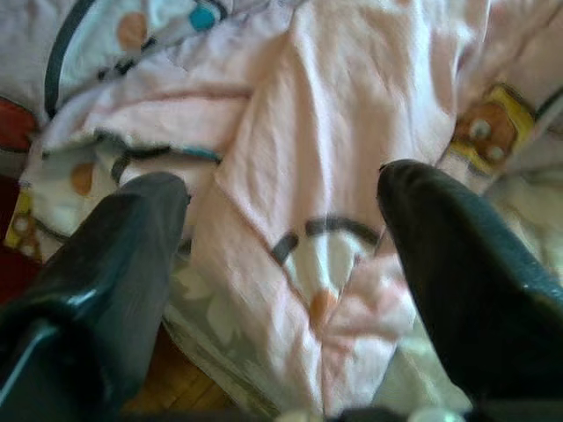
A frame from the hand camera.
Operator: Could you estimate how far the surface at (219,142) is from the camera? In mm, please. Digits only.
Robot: 239
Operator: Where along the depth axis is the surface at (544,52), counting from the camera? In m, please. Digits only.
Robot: 0.219
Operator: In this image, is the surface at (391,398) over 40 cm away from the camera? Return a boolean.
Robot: false
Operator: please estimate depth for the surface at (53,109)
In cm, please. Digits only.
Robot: 30.1
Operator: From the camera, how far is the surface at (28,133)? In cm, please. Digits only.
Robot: 31.6
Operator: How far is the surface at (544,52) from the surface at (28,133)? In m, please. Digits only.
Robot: 0.407
